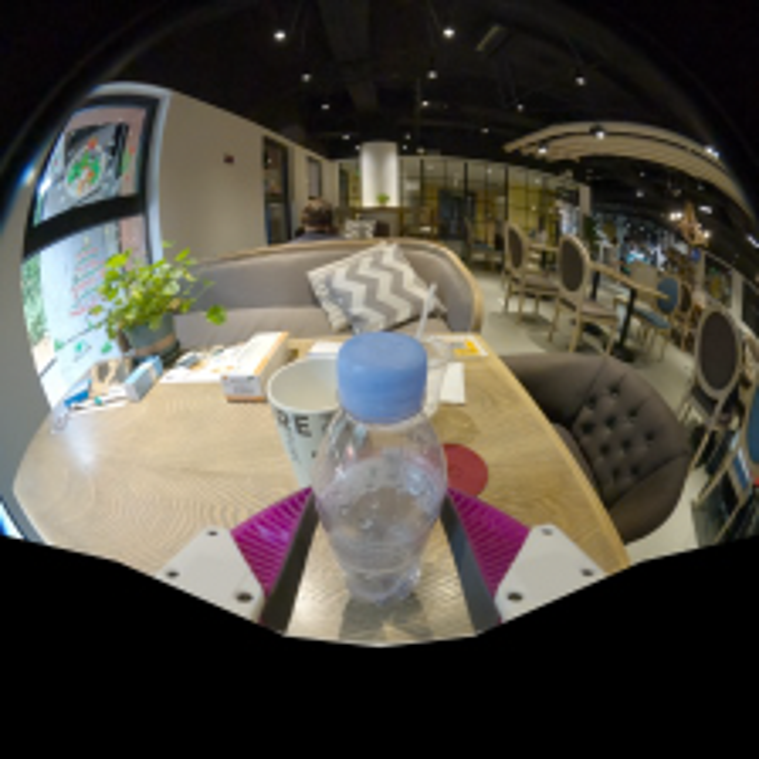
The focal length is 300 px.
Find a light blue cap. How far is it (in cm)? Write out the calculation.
Position in the image: (381, 374)
Endpoints: (340, 377), (425, 377)
Apparent span = 425 - 340 = 85 px
True span ≈ 2.7 cm
Distance = focal length × true span / apparent span = 300 × 2.7 / 85 = 9.5 cm
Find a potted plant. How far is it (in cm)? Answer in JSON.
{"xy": [140, 306], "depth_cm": 45.1}
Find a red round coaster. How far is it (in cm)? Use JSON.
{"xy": [469, 472], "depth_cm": 32.4}
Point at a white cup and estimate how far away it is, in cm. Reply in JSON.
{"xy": [313, 381], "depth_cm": 28.8}
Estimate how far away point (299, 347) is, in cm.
60.7
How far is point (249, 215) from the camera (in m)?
2.63
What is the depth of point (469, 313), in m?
1.08
